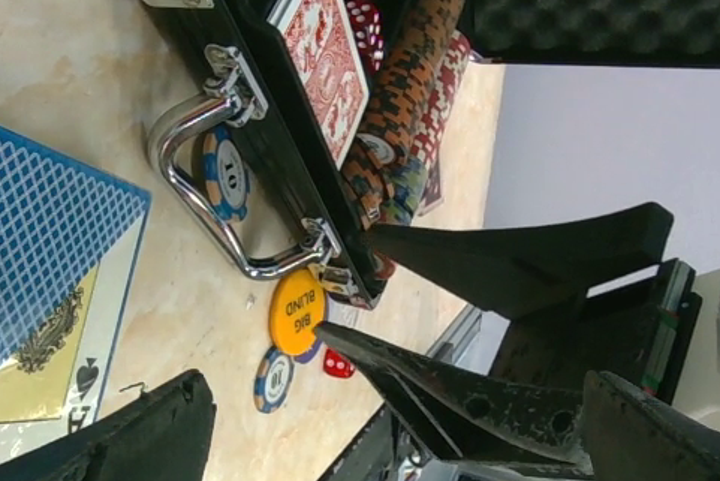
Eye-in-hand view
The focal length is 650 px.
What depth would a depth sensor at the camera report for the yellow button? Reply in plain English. I'd say 35.7 centimeters.
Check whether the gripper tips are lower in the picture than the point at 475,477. No.
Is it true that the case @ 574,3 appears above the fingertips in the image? Yes.
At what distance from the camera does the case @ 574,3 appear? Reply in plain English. 42.2 centimeters from the camera.
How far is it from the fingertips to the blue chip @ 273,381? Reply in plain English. Around 21.8 centimeters, I'd say.
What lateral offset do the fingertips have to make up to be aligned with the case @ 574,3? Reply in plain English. It's 11.6 centimeters right.
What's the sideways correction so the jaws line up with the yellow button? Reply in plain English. Should be 5.6 centimeters left.
